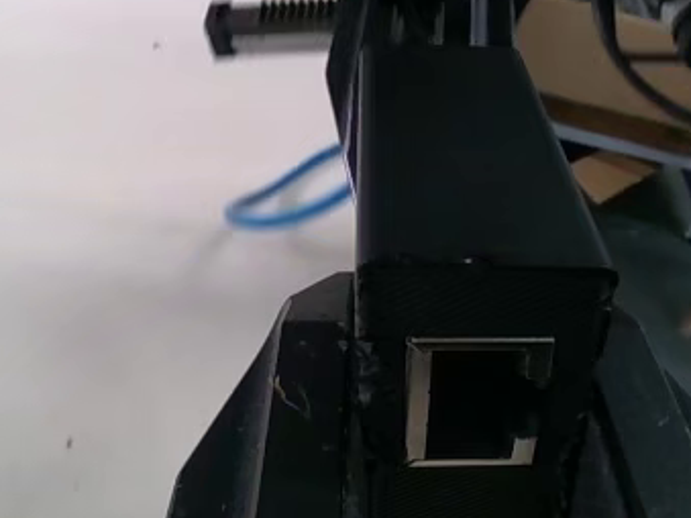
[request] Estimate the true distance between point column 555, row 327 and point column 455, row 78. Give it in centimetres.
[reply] 3.9 cm.
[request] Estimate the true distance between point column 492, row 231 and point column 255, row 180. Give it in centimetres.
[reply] 30.7 cm.
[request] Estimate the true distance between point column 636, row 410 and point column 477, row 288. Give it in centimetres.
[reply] 1.8 cm.
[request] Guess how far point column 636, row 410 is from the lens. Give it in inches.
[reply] 2.7 in.
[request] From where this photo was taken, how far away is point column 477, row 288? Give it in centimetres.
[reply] 6.6 cm.
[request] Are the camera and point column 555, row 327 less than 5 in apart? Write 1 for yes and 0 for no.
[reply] 1
